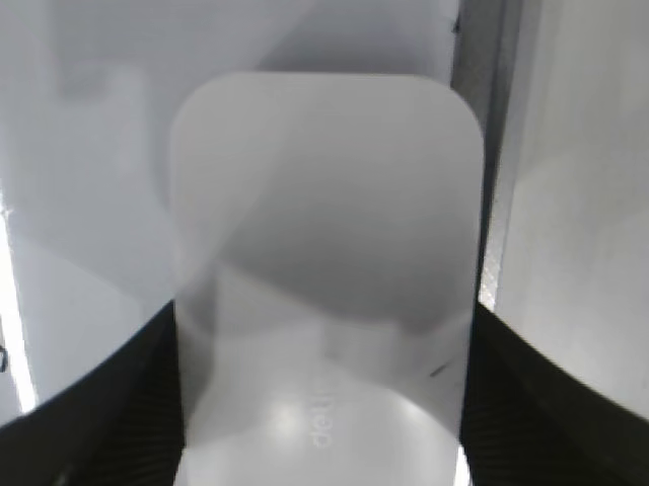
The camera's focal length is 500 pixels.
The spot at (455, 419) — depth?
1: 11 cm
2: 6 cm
1
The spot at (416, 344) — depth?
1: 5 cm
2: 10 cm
2
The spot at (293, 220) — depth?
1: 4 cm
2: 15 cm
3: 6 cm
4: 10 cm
4
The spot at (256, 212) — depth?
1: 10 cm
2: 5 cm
1
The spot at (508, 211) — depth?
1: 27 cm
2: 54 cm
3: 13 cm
3
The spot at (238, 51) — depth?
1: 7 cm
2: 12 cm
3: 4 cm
2
